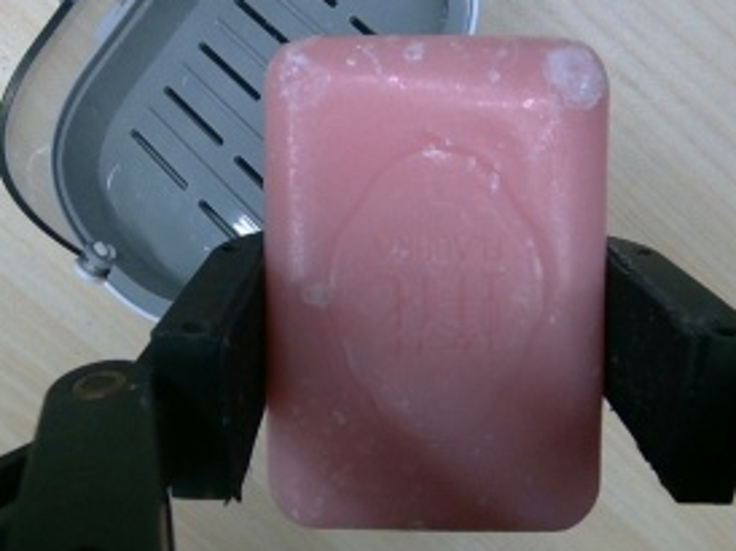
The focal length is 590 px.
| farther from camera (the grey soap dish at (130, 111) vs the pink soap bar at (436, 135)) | the grey soap dish |
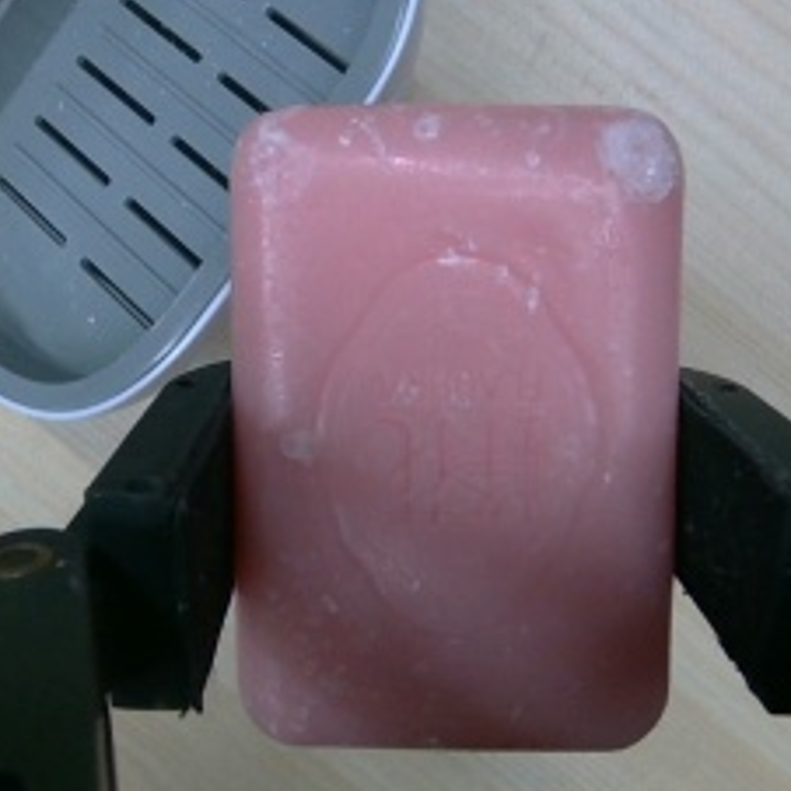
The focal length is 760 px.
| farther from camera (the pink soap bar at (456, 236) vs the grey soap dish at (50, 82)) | the grey soap dish |
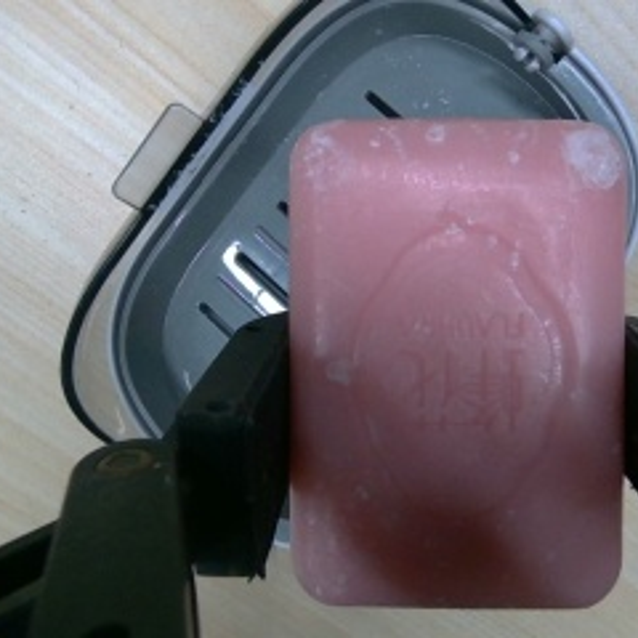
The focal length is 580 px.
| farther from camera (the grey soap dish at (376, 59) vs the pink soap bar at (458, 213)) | the grey soap dish |
